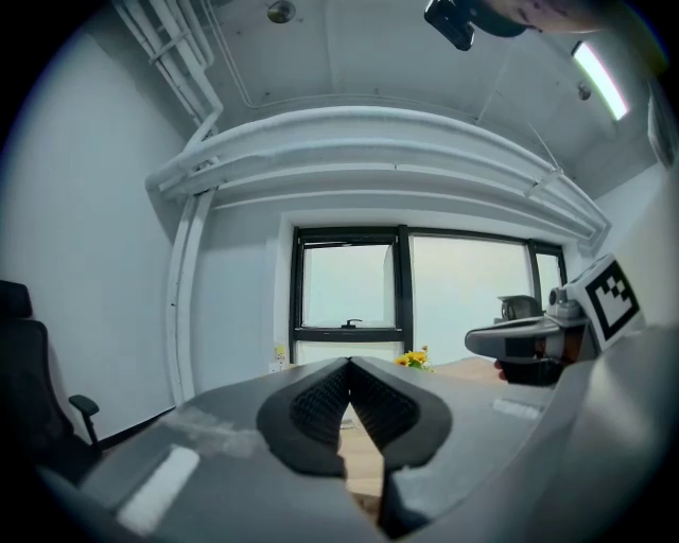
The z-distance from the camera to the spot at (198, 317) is 100.4 cm.
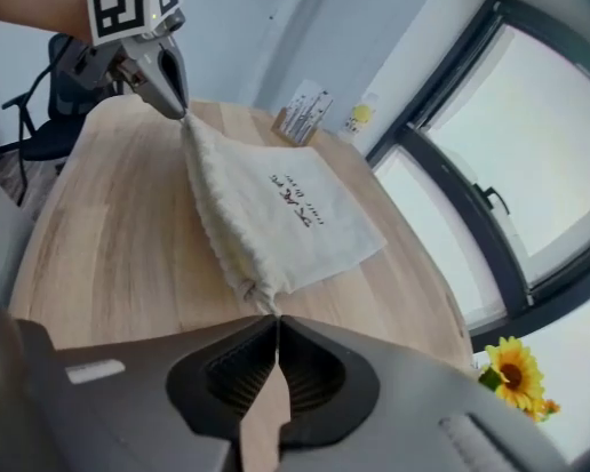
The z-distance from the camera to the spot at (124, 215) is 12.7 cm.
